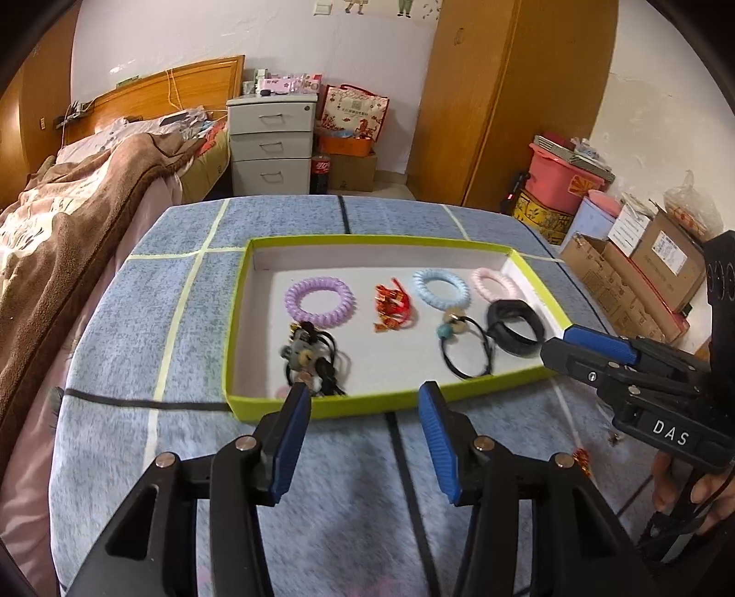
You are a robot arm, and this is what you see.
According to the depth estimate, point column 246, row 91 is 106.9 cm from the camera.
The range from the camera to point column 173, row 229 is 27.1 cm.
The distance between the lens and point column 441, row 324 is 21.2 cm.
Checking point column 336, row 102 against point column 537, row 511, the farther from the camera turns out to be point column 336, row 102.
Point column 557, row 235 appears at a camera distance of 91.5 cm.
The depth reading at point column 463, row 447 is 7.6 cm.
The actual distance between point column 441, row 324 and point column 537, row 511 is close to 16.5 cm.
